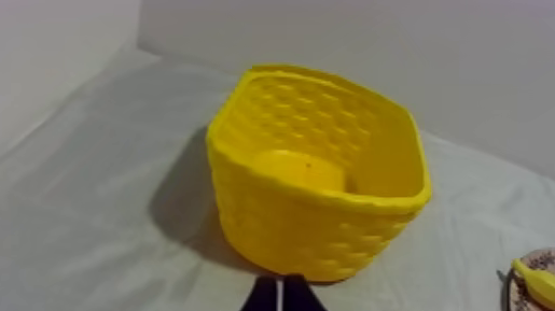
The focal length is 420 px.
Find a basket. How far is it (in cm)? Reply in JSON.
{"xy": [328, 171], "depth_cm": 51.4}
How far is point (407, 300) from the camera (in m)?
0.382
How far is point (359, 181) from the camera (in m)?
0.497
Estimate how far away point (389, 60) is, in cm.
63.0
